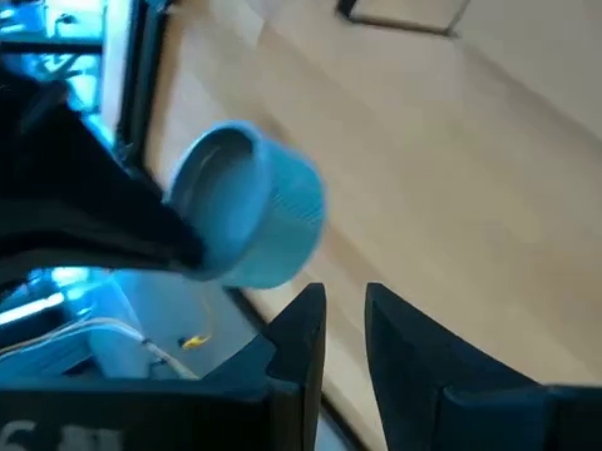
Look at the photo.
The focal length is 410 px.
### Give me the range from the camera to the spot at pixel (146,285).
The depth is 318.5 centimetres.

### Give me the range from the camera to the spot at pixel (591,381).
The depth is 34.5 centimetres.

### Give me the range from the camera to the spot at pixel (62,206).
The depth is 13.9 centimetres.

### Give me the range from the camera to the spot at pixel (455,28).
The depth is 31.7 centimetres.

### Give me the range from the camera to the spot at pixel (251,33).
The depth is 50.8 centimetres.

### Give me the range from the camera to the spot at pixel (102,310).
The depth is 412.7 centimetres.

